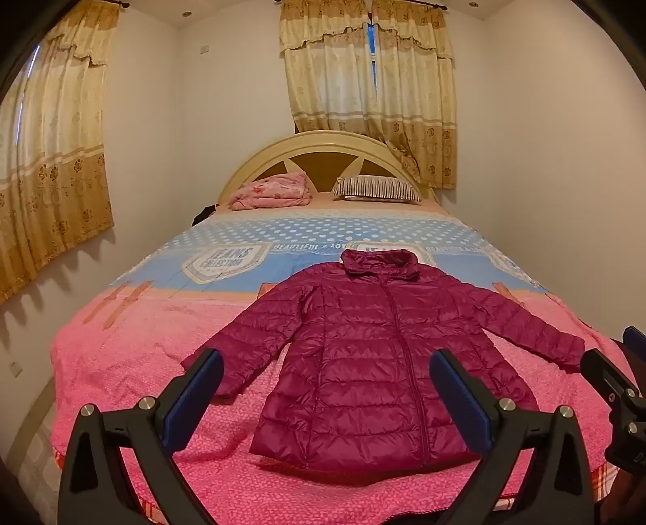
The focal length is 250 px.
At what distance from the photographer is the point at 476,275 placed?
706 mm

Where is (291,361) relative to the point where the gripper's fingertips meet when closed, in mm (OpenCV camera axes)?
(-55, 102, 260)

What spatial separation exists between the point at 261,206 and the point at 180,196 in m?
1.19

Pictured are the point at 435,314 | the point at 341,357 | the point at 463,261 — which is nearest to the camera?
the point at 341,357

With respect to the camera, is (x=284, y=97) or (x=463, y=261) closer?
(x=463, y=261)

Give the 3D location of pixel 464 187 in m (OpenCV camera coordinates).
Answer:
(1.251, -0.816, 1.885)

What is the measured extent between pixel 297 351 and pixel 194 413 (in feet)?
1.16

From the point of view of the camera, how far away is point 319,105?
168.5cm

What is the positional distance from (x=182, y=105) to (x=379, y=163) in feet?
6.47

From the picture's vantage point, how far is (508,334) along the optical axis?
428 millimetres

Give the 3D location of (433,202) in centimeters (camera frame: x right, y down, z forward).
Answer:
(87.2, -61.6, 181.6)

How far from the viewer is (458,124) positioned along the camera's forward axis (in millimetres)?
1627

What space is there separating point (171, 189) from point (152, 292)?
6.040 feet

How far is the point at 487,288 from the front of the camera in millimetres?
633

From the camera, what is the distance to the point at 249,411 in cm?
33.2

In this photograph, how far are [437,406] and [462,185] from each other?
215.4 cm

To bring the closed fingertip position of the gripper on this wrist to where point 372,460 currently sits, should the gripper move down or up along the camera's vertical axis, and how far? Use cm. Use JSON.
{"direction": "down", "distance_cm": 19.6}

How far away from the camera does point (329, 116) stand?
5.694 ft

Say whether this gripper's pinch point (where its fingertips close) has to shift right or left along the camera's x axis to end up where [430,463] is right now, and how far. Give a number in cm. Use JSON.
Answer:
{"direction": "right", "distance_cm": 14.1}

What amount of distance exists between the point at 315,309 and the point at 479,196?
2151 mm

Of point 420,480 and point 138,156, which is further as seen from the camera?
point 138,156

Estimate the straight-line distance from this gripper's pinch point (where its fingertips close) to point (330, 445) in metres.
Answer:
0.23

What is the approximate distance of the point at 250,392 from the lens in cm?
36.7

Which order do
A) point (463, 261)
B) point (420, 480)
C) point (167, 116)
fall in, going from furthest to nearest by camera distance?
point (167, 116)
point (463, 261)
point (420, 480)

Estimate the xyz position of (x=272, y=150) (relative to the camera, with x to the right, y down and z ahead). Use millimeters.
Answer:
(-440, -1068, 1857)

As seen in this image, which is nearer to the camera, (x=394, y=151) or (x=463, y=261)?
(x=463, y=261)

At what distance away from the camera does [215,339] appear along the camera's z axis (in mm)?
458
